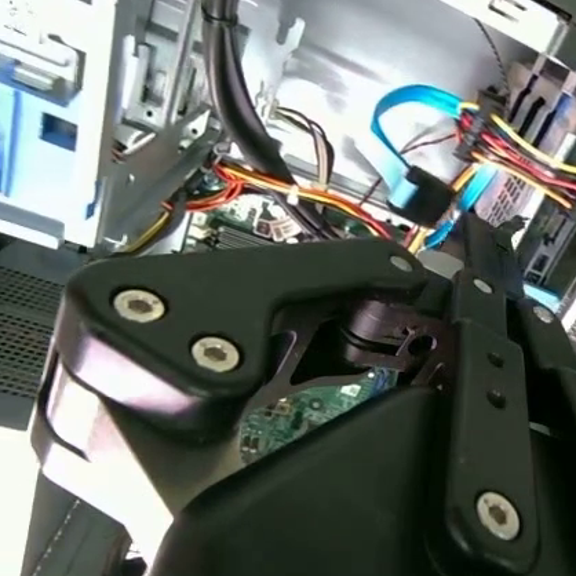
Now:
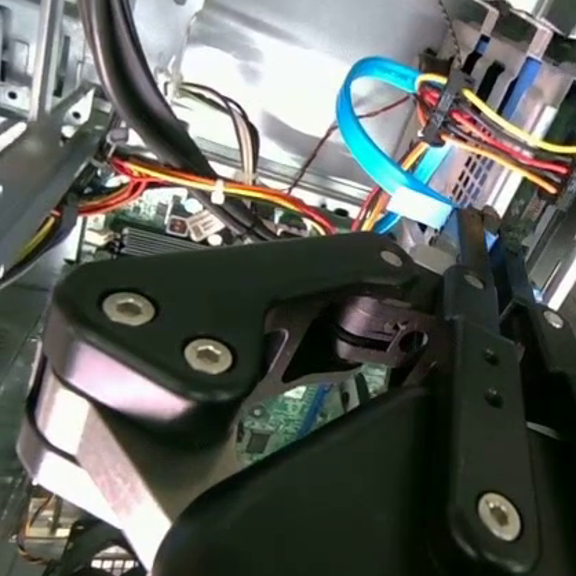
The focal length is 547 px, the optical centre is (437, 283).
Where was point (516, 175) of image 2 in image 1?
[539, 192]
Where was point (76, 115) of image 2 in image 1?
[194, 131]
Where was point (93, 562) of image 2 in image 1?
hidden
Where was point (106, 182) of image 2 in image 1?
[211, 187]
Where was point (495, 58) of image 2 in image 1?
[540, 94]
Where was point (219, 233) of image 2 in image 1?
[296, 236]
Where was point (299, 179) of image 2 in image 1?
[369, 196]
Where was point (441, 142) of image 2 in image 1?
[473, 159]
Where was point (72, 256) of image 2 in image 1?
[177, 247]
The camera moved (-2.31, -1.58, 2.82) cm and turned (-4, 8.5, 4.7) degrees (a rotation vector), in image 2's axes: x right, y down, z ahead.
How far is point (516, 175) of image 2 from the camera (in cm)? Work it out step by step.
Same point in image 1: (539, 192)
Lens distortion: small
Without the rotation = (539, 192) rotated by (4, -8.5, -4.7) degrees = (448, 149)
Shift in x = 448 - 516 = -68 px
Pixels from centre = 448 - 437 = 11 px
Depth = (focal length * move right - pixels from centre * move ahead) / shift = (547 * (-2.31) - 11 * 2.82) / (-68) = (-1263.57 - 31.02) / (-68) = -1294.59 / (-68) = 19.0 cm
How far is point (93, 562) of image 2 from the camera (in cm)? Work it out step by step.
Same point in image 1: hidden, so can't triangulate
Depth: about 33.2 cm
